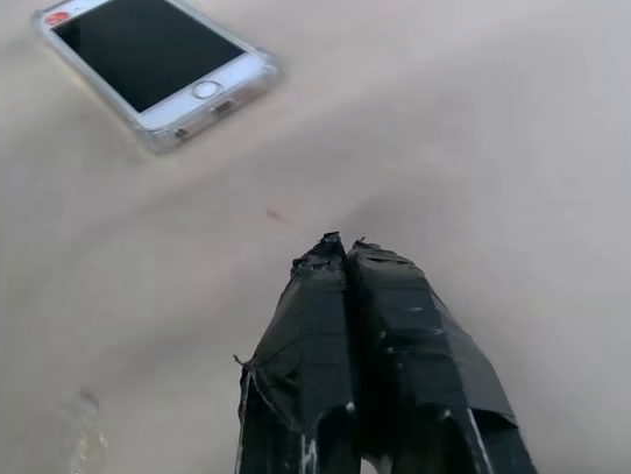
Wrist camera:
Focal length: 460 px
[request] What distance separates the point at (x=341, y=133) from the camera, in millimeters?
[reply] 156mm.
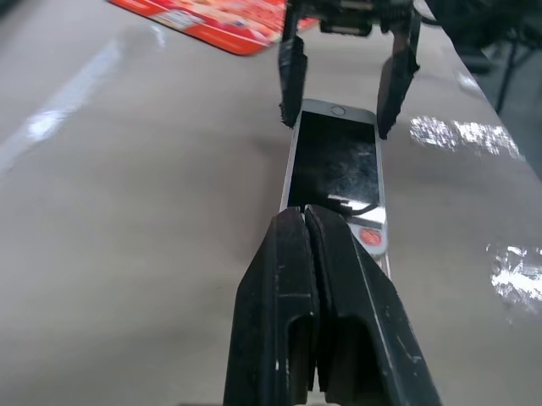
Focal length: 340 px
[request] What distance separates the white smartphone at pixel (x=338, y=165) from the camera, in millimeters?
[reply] 200mm.
